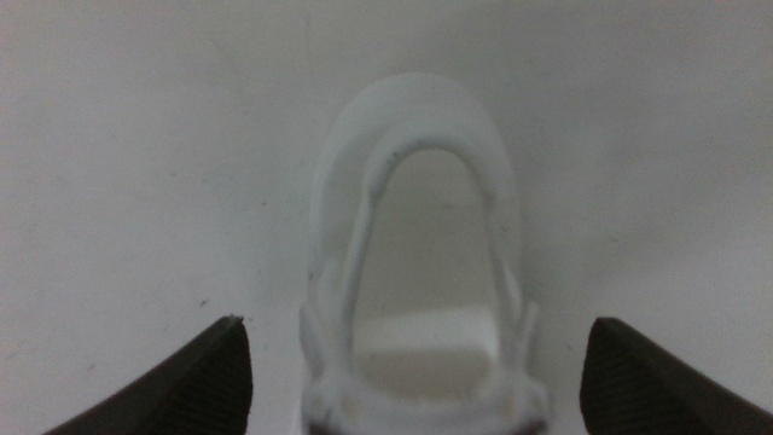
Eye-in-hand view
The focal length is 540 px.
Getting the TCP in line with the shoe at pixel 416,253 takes 0.2 cm to the right and 1.4 cm up.
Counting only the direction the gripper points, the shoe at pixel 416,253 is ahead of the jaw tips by 3.1 cm.
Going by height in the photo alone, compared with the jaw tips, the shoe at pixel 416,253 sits higher.
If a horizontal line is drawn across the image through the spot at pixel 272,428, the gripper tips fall above it.
